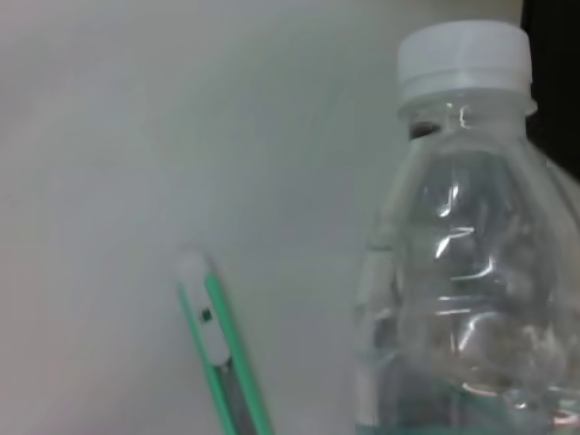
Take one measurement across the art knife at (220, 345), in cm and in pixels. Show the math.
Physical size ≈ 1.6 cm
Opposite edges: (198, 353), (239, 339)
Size in pixels = sqrt((239 - 198)^2 + (353 - 339)^2) = 43 px
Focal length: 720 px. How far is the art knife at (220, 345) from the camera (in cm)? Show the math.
Depth = focal length * physical size / size in pixels = 720 * 1.6 / 43 = 26.8 cm
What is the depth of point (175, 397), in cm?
27.7
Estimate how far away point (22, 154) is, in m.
0.35
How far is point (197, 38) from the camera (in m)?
0.36
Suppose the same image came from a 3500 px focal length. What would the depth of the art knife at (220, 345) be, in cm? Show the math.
Depth = focal length * physical size / size in pixels = 3500 * 1.6 / 43 = 130.2 cm
